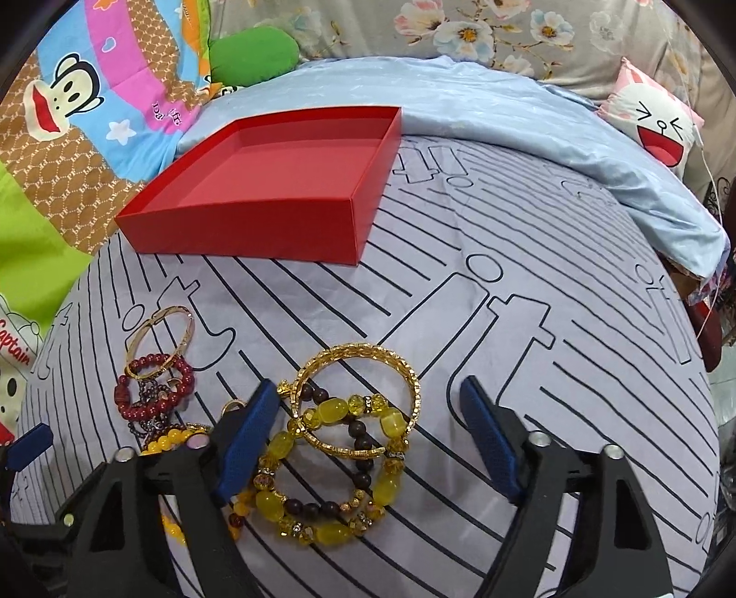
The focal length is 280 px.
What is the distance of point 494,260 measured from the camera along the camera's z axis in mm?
179

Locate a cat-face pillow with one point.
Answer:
(653, 120)

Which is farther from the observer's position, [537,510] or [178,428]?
[178,428]

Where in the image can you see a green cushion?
(251, 54)

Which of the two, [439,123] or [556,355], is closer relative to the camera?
[556,355]

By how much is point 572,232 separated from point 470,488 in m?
0.221

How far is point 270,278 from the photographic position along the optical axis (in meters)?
0.178

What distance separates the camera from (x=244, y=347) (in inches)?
5.88

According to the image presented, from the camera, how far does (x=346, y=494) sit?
0.343ft

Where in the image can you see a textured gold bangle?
(359, 351)

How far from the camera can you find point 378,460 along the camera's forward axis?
113mm

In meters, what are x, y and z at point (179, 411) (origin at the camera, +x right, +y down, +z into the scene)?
(-0.107, 0.057, 0.127)

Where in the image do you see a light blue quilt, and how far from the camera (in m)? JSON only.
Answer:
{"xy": [506, 120], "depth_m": 0.309}

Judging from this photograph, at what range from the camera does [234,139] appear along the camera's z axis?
0.325 m

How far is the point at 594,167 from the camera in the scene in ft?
0.892

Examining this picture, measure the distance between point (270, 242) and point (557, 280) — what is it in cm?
19.8

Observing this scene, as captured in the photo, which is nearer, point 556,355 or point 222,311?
point 556,355

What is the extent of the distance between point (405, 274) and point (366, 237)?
4.0 centimetres

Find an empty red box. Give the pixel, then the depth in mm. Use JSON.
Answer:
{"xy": [249, 231], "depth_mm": 172}

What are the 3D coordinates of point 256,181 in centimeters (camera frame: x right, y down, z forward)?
(-12.1, -13.7, 26.7)

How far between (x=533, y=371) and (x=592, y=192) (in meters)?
0.294

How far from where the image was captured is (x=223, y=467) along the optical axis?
63 millimetres
